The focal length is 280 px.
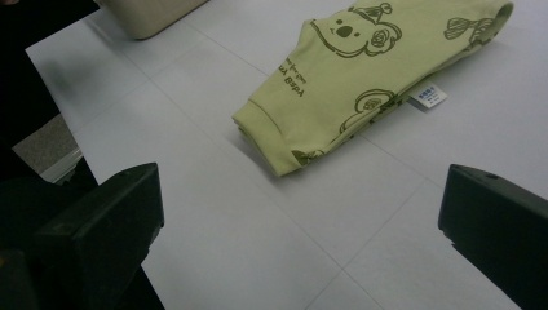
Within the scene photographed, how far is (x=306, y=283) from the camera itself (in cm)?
18.7

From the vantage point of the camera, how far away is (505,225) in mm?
69

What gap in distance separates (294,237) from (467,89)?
196 millimetres

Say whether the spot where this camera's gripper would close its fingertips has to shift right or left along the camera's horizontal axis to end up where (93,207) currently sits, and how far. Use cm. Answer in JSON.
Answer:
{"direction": "left", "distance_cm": 5.0}

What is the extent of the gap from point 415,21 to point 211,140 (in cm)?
21.7

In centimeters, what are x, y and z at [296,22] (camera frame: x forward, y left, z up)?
(34.3, -2.8, 16.2)

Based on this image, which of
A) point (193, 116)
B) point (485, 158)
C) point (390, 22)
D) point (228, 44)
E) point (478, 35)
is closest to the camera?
point (485, 158)

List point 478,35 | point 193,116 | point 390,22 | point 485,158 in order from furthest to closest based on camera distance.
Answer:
point 193,116 > point 390,22 > point 478,35 > point 485,158

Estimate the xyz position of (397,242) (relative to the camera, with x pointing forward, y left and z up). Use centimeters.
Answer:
(19.0, -8.4, -5.9)

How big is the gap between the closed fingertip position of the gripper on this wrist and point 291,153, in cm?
10.8

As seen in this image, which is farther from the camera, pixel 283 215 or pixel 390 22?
pixel 390 22

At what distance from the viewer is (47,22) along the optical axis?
0.913 meters

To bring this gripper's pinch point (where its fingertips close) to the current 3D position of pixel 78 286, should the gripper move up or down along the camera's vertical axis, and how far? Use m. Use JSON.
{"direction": "down", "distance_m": 0.020}

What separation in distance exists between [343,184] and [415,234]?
6.0cm

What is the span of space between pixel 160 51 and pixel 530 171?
399 millimetres

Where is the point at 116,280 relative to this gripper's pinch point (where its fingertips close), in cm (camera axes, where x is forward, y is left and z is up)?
(-4.6, 4.6, -2.3)

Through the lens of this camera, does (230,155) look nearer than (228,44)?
Yes

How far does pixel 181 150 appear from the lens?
0.272 meters

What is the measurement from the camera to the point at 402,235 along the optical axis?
19.1cm

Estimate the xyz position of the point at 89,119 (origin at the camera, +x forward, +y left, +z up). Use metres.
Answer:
(0.324, 0.213, 0.041)

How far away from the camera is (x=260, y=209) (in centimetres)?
22.2

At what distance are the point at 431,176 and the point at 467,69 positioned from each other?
120mm

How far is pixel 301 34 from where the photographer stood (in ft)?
0.862

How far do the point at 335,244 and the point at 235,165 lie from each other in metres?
0.107

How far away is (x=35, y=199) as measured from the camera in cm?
27.0

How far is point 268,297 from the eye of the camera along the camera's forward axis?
18.7 centimetres
